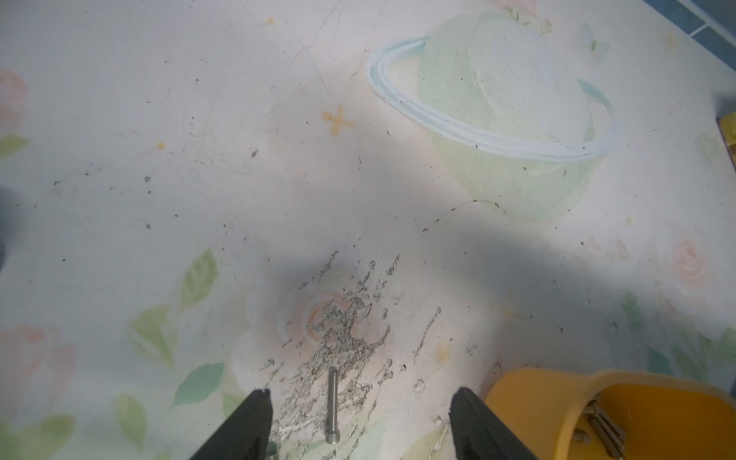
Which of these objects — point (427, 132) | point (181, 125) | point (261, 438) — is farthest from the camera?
point (427, 132)

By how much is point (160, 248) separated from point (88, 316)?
44 millimetres

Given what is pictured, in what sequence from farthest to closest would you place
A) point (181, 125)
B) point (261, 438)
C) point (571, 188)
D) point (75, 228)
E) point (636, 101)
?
point (636, 101)
point (571, 188)
point (181, 125)
point (75, 228)
point (261, 438)

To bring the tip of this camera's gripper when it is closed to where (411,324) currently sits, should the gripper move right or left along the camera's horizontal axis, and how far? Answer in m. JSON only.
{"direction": "right", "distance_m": 0.035}

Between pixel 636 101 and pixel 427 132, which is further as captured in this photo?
pixel 636 101

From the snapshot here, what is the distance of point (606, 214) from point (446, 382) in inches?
8.88

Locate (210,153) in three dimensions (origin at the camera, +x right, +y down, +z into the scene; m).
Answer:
(-0.093, -0.054, 0.161)

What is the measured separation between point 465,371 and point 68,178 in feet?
0.865

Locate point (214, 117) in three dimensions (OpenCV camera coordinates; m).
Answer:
(-0.093, -0.077, 0.165)

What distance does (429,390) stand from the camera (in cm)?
17.3

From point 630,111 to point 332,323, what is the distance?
38.9 centimetres

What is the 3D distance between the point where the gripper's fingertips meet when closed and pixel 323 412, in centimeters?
7.6

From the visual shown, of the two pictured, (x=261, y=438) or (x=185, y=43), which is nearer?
(x=261, y=438)

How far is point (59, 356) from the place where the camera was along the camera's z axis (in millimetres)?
127

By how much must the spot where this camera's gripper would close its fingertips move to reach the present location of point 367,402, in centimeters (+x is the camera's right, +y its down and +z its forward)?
(0.5, 4.1, 6.6)

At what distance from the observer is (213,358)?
144 mm

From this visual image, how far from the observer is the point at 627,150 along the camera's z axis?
0.273m

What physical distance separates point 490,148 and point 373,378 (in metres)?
0.197

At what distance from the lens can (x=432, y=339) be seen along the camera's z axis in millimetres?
180

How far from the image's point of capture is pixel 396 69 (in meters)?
0.209

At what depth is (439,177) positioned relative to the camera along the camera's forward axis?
0.665 ft

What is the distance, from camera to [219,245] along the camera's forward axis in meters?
0.154

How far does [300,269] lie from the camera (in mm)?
164

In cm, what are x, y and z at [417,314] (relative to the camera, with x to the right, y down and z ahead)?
(4.0, 4.5, 18.0)

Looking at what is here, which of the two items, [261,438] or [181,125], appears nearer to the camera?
[261,438]

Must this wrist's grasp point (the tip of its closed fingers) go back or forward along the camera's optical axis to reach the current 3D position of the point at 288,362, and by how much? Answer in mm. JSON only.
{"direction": "forward", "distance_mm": 58}

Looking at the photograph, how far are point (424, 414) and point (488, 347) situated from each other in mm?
65
